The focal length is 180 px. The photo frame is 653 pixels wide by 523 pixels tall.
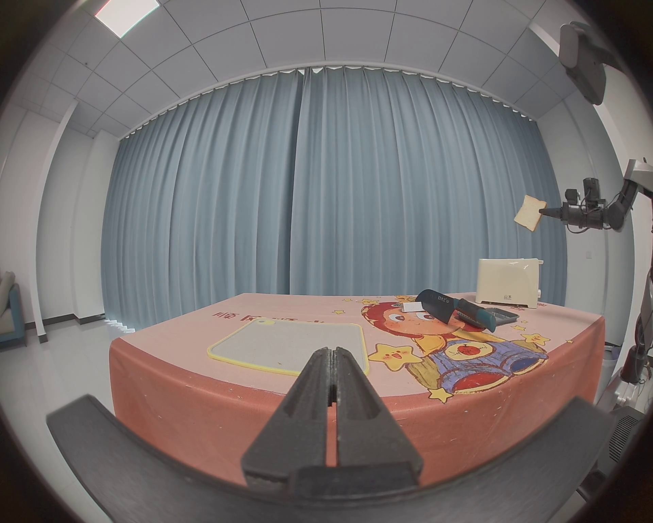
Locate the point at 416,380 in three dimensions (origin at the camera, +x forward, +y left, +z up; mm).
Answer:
(179, -113, -148)

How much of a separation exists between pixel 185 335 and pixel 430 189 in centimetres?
154.4

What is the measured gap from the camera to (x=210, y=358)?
0.21 metres

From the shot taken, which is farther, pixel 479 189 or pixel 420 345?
pixel 479 189

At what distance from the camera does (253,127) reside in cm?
123.6

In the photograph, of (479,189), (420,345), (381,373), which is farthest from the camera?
(479,189)

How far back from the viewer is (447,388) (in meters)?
0.15

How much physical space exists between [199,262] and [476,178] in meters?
2.45

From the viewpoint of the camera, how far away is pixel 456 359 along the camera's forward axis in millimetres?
208

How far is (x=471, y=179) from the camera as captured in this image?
114.3 centimetres

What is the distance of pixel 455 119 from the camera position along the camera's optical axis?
1.13 metres

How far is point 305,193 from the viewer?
1.21m

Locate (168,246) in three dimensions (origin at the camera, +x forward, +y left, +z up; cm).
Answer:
(129.4, 144.0, 13.8)

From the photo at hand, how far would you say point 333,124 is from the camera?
119.0 centimetres

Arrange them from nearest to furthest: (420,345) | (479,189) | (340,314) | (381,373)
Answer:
(381,373) → (420,345) → (340,314) → (479,189)

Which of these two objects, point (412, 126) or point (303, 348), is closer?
point (303, 348)

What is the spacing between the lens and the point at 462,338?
10.60 inches

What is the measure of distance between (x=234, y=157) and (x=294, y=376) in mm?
1621

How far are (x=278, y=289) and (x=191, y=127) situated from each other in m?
1.89

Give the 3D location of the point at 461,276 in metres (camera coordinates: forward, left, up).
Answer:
(1.160, -1.050, -0.120)

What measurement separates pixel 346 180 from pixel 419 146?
0.70 meters

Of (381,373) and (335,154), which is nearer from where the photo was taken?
(381,373)

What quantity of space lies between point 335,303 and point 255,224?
92.7 centimetres
